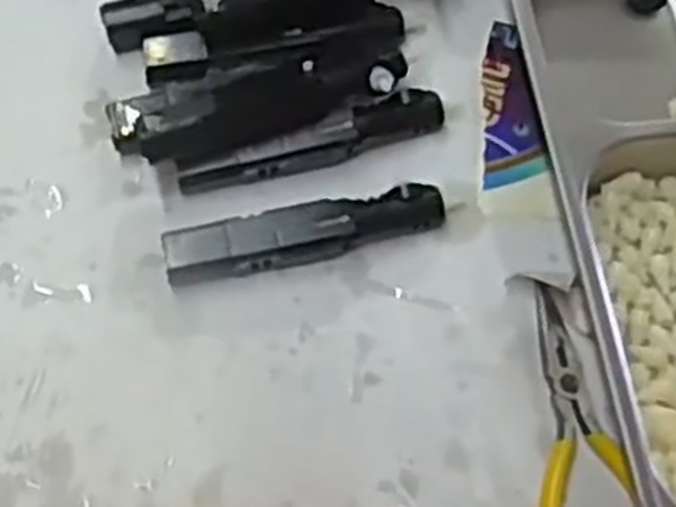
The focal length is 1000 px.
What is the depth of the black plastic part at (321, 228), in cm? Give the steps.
Opposite edges: (164, 262), (446, 205)
Physical span ~ 12.3 cm
Span in pixels = sqrt((446 - 164)**2 + (262 - 205)**2) = 288 px
Depth = focal length * physical span / span in pixels = 1000 * 12.3 / 288 = 42.7 cm
